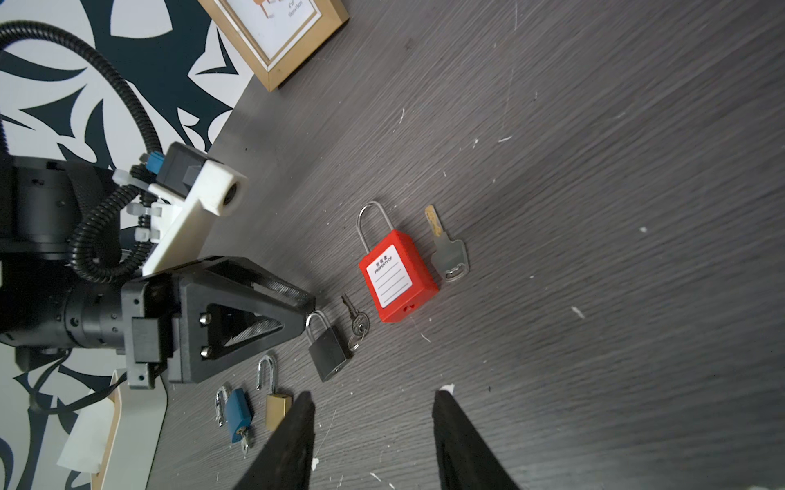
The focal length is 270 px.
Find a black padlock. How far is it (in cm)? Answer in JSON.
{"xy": [328, 351], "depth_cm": 21.6}
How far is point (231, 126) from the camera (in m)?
0.479
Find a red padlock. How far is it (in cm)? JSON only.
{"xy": [399, 279], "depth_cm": 17.3}
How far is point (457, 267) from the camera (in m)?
0.168
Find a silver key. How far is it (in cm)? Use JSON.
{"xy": [448, 259], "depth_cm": 17.2}
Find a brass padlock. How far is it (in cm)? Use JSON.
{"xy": [279, 402], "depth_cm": 25.0}
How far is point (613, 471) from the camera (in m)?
0.113
